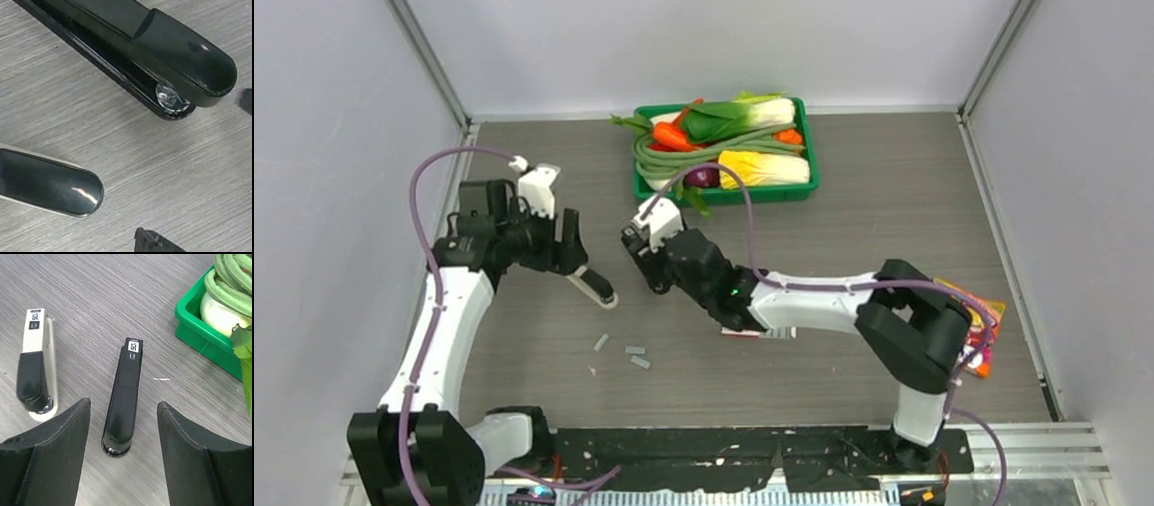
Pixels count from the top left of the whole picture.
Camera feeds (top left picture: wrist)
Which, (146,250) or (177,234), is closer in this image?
(146,250)

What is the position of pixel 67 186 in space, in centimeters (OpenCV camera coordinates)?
(-3.2, 3.3, 24.3)

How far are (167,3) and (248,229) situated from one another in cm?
17.6

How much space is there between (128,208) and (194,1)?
0.155 meters

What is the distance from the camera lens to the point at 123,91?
12.64 inches

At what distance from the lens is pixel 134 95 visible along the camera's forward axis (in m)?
0.321

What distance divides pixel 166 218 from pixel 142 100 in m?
0.086

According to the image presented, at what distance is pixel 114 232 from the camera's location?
1.027 ft

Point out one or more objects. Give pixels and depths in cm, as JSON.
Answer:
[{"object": "black stapler", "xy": [124, 32], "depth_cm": 26.5}]

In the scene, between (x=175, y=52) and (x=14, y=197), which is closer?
(x=14, y=197)

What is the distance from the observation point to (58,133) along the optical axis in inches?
11.93

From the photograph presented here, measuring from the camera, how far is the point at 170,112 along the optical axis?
32.3 cm

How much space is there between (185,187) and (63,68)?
0.403 ft

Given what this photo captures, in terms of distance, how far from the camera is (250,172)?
352mm

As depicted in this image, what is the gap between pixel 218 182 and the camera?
1.125 feet

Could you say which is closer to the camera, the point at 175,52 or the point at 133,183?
the point at 175,52

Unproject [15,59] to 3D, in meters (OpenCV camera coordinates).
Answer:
(-0.073, -0.044, 0.296)

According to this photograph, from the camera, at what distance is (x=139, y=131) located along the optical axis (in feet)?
1.061
